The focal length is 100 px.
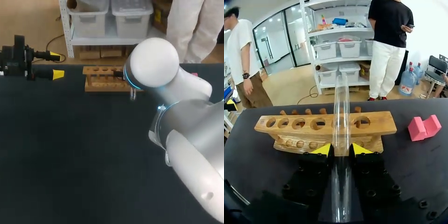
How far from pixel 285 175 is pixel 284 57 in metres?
5.19

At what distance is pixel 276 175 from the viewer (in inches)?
5.98

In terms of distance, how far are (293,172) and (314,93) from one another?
1.64 meters

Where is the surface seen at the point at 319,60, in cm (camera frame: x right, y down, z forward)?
(-23.5, -71.4, 121.8)

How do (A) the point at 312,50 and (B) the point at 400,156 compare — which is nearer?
(B) the point at 400,156

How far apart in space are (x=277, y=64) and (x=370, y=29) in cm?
424.7

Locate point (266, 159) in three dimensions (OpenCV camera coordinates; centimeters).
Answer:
(-17.4, 11.6, 17.9)

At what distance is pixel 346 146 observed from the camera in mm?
101

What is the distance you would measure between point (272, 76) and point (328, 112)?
12.042ft

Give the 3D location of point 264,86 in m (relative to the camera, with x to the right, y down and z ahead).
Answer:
(-2.306, -0.789, 2.460)

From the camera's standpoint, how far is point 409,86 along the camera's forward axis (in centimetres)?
118.4

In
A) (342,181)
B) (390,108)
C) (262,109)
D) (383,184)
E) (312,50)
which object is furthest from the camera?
(312,50)

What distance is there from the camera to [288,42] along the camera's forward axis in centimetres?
234.2

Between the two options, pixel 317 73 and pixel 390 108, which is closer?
pixel 390 108

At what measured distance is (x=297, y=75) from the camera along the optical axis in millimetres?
2415

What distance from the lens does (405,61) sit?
3.891 feet

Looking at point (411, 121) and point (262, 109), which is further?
point (262, 109)

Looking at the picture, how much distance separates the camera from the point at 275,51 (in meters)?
3.23

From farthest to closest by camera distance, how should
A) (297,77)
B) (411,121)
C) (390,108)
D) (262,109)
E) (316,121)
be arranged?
(297,77), (262,109), (390,108), (411,121), (316,121)

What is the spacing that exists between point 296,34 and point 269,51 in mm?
1805

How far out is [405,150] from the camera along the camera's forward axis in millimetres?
157

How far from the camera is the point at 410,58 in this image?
53.61 inches

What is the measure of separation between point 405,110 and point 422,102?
101 millimetres
